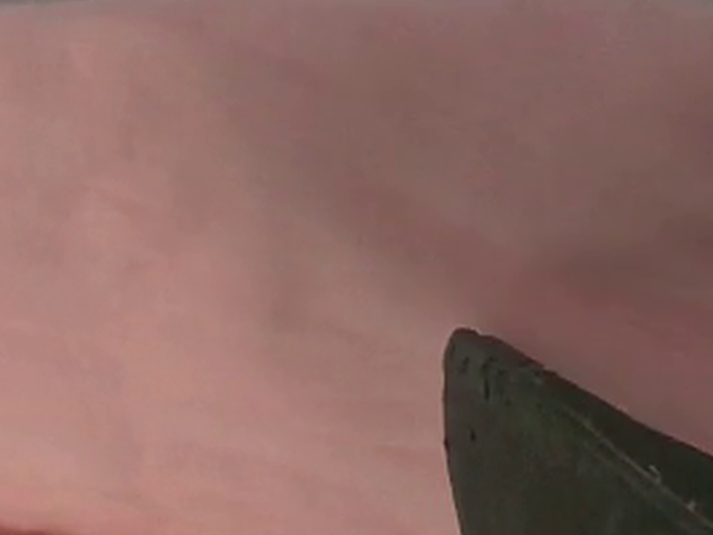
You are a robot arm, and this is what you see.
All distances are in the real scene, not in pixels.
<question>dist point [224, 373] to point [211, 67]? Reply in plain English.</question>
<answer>Around 5.5 cm.</answer>
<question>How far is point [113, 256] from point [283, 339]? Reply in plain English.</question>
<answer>approx 3.5 cm</answer>
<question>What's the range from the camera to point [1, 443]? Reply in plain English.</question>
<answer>That's 23.4 cm.</answer>
